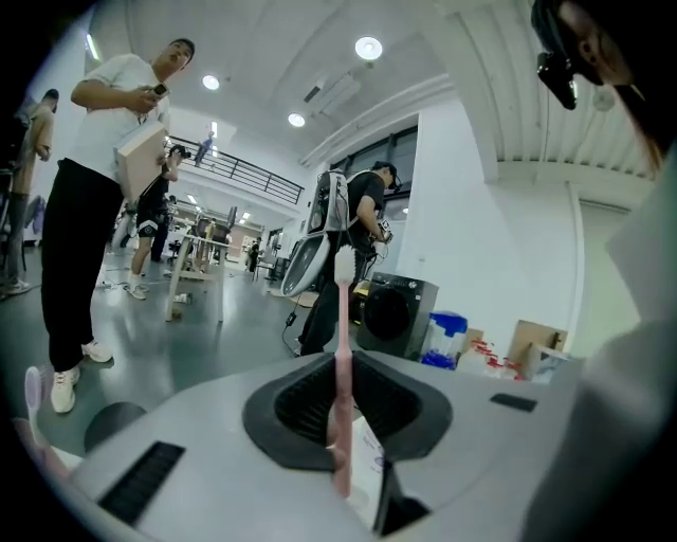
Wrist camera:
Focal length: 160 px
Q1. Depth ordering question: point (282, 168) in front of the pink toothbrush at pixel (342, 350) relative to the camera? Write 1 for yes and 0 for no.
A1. 0

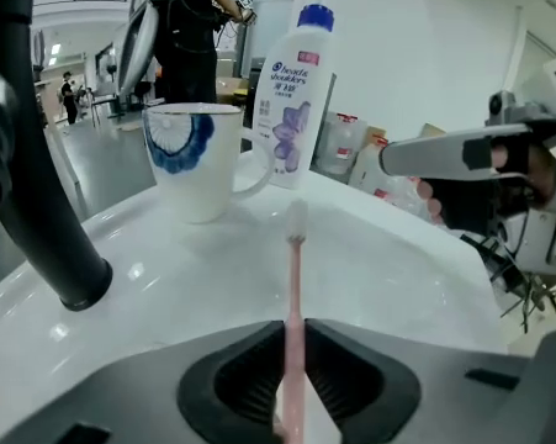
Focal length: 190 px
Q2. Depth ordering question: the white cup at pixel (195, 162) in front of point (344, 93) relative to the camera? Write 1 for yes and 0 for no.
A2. 1

